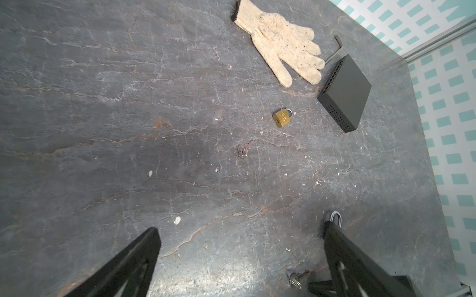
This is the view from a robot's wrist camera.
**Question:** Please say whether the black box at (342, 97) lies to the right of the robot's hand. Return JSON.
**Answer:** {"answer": true}

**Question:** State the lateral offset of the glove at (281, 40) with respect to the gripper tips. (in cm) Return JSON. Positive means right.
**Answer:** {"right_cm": 8.6}

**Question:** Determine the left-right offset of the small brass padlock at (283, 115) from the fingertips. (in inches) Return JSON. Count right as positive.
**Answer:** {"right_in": 3.0}

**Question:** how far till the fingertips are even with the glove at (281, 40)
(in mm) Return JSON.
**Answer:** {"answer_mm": 324}

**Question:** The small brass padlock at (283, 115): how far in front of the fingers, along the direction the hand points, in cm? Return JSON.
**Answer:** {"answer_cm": 21.4}

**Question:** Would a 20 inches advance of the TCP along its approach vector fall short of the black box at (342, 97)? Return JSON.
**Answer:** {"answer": false}

